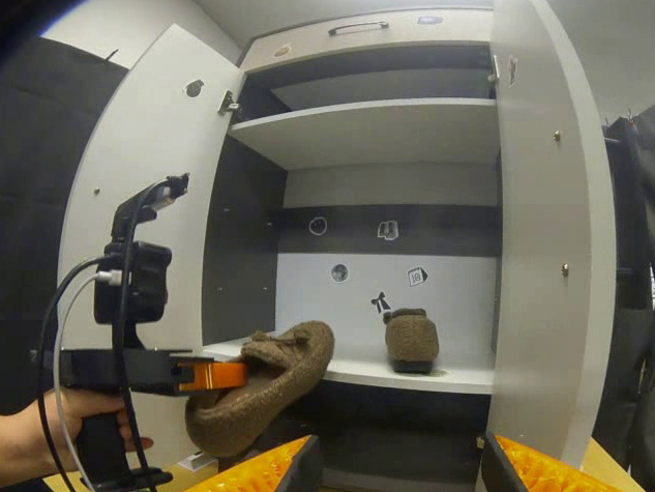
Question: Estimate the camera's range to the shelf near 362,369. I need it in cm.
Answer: 41.6 cm.

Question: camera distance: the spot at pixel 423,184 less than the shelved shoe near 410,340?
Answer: Nope.

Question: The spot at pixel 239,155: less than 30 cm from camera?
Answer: Nope.

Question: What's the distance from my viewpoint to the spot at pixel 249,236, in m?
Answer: 0.671 m.

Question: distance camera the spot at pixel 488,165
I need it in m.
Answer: 0.646 m.

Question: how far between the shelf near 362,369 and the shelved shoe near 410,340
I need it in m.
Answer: 0.079 m.

